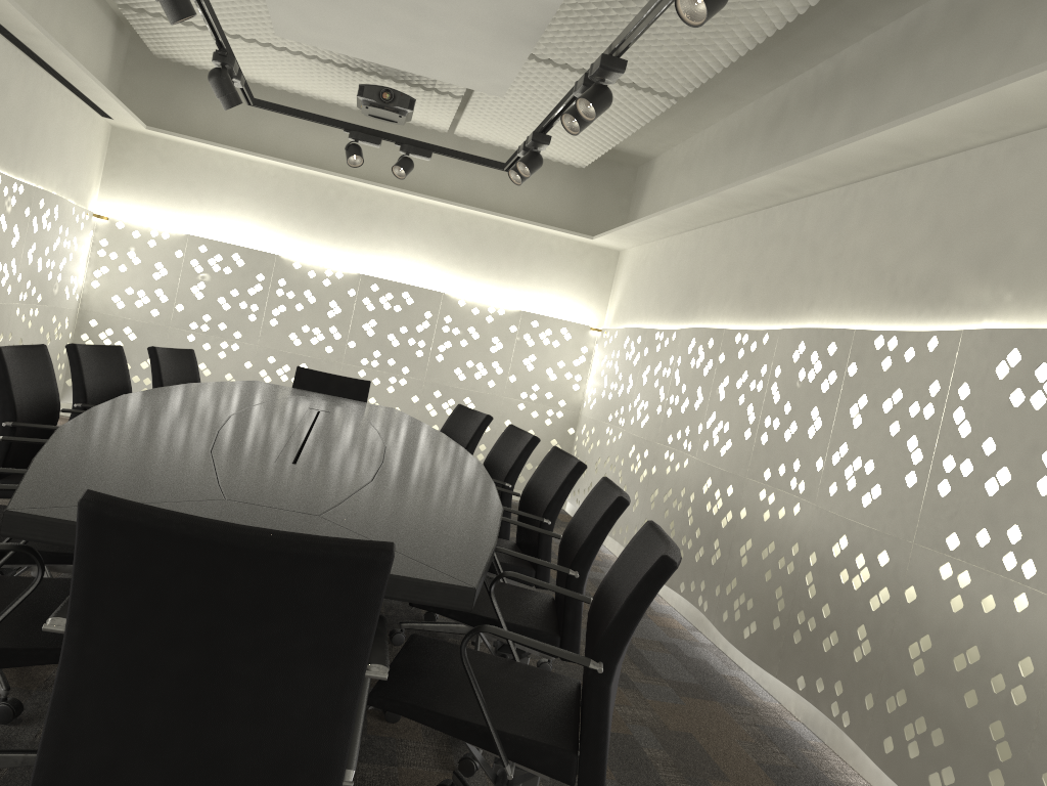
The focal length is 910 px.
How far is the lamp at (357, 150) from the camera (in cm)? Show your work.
Edge pixels: (356, 131), (356, 168)
Physical span ≈ 20.1 cm
Apparent span = 168 - 131 = 37 px
Depth = focal length × physical span / apparent span = 910 × 20.1 / 37 = 494.4 cm
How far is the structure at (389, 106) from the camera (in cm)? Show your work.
Edge pixels: (357, 95), (413, 110)
Physical span ≈ 33.9 cm
Apparent span = √((413 - 357)² + (110 - 95)²) = 58 px
Depth = focal length × physical span / apparent span = 910 × 33.9 / 58 = 531.9 cm
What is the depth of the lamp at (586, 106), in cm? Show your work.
Edge pixels: (563, 127), (608, 86)
Physical span ≈ 21.7 cm
Apparent span = √((608 - 563)² + (127 - 86)²) = 61 px
Depth = focal length × physical span / apparent span = 910 × 21.7 / 61 = 323.7 cm
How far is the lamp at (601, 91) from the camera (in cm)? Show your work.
Edge pixels: (610, 54), (584, 119)
Physical span ≈ 23.3 cm
Apparent span = √((610 - 584)² + (119 - 54)²) = 70 px
Depth = focal length × physical span / apparent span = 910 × 23.3 / 70 = 302.9 cm
